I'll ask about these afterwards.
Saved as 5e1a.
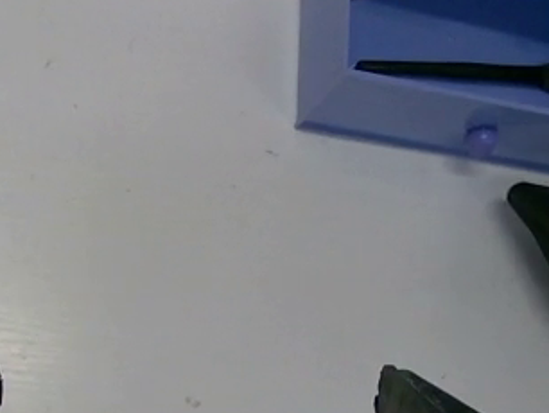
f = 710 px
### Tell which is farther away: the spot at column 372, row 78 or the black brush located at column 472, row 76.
the black brush located at column 472, row 76

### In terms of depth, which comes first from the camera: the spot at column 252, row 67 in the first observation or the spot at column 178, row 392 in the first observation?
the spot at column 178, row 392 in the first observation

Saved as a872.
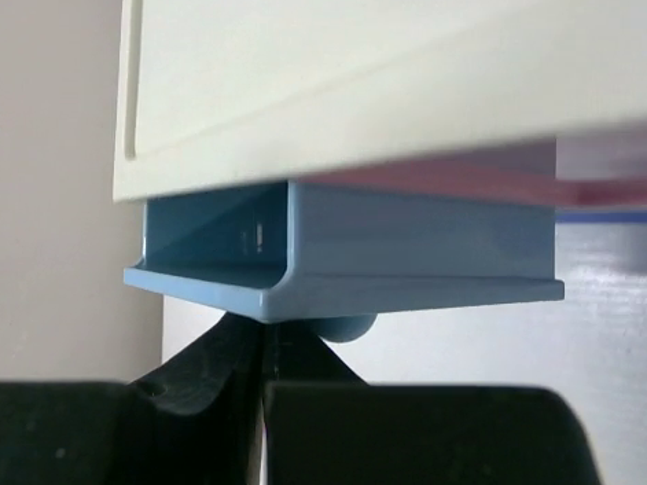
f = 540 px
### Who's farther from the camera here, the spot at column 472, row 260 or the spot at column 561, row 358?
the spot at column 561, row 358

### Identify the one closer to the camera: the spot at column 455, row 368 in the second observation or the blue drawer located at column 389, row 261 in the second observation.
the blue drawer located at column 389, row 261 in the second observation

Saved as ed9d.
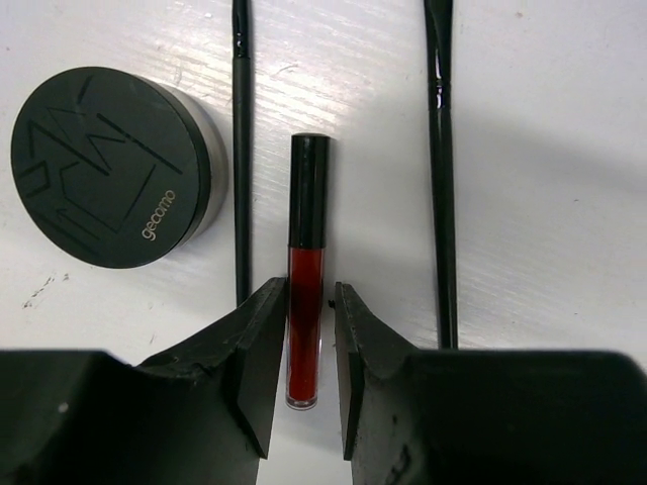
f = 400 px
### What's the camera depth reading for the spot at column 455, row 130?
13.5 centimeters

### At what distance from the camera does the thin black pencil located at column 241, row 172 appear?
14.1 centimeters

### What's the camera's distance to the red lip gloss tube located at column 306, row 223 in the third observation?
13.9 centimeters

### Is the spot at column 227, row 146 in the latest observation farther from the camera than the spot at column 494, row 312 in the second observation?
no

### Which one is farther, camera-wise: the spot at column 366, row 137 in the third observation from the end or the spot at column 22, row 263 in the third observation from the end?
the spot at column 366, row 137 in the third observation from the end

